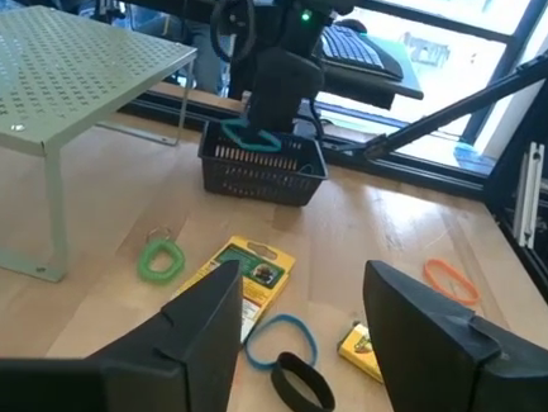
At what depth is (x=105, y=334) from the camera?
0.307 meters

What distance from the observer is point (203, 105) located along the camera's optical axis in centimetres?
68.1

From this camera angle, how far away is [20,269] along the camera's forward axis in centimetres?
33.6

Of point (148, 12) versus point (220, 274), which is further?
point (148, 12)

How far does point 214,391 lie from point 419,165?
657mm

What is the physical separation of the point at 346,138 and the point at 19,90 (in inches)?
19.56

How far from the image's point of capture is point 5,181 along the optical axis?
16.92 inches

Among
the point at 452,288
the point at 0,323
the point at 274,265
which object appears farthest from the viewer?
the point at 452,288

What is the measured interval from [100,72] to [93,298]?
205mm

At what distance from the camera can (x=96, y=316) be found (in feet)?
1.045

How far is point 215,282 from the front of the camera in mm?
90

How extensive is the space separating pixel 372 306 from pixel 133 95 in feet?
1.105

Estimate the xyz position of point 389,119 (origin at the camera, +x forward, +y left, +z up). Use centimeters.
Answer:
(89.2, -24.8, 18.6)

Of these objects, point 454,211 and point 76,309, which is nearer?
point 76,309

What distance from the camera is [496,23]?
3110 millimetres

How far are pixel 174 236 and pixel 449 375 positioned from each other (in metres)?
0.376

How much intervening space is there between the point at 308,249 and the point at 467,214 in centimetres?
29.6

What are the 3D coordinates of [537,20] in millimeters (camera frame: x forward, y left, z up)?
(3016, -1921, 1350)

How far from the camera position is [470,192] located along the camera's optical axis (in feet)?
2.149

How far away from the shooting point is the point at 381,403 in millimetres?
313

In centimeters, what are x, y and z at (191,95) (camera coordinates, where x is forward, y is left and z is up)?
(72.4, 14.6, 19.5)

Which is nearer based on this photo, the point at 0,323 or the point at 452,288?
the point at 0,323

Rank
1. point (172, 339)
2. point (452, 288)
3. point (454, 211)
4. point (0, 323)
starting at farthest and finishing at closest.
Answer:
1. point (454, 211)
2. point (452, 288)
3. point (0, 323)
4. point (172, 339)
